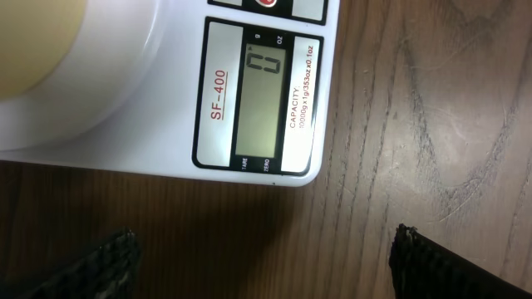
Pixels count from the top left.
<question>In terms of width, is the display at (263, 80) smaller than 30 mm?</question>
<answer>Yep</answer>
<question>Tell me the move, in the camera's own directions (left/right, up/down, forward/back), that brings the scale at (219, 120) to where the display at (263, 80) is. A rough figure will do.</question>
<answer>Right 20 mm; up 19 mm; forward 3 mm</answer>
